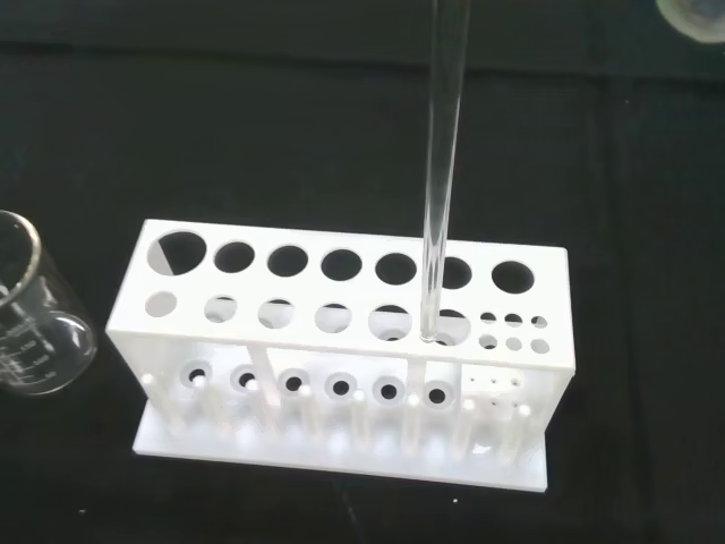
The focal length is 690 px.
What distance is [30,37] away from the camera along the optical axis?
0.61 m

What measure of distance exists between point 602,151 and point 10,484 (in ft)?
1.49

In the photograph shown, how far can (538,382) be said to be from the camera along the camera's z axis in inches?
14.46

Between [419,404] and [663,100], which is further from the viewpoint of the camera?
[663,100]

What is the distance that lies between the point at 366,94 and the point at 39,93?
0.27m

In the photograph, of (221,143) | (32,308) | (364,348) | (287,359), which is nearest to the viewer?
(364,348)

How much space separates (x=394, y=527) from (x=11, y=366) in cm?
23.0

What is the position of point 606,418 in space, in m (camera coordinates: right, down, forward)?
(0.140, 0.085, 0.407)

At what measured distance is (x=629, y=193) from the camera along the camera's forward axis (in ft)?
1.65

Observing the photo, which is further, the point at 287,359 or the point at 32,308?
the point at 287,359

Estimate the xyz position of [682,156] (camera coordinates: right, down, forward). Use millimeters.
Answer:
(236, -87, 521)

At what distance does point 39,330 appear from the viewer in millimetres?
380

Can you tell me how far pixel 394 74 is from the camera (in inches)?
22.78

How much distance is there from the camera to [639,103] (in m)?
0.55

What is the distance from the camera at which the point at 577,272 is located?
0.47 meters

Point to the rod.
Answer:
[444,169]

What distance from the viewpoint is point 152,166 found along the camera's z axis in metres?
0.53

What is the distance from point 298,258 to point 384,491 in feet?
0.46
